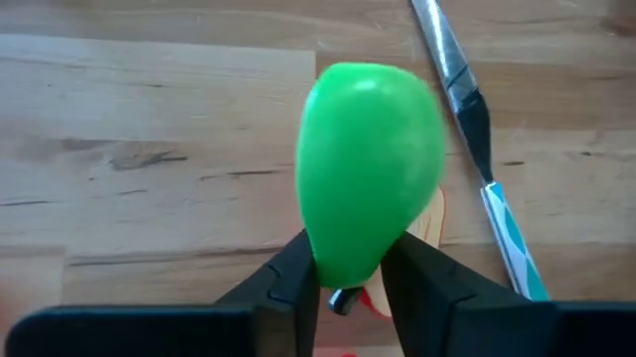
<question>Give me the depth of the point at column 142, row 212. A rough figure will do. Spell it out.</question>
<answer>Thirteen centimetres</answer>
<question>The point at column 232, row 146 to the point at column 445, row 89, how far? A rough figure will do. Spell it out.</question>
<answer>Ten centimetres</answer>
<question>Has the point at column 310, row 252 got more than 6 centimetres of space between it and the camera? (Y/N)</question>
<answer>Y</answer>
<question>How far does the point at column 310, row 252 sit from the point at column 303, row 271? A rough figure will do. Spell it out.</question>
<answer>One centimetre</answer>
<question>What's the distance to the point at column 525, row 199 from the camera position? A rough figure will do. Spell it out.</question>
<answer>Fifteen centimetres</answer>
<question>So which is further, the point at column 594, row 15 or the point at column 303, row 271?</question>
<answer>The point at column 594, row 15</answer>
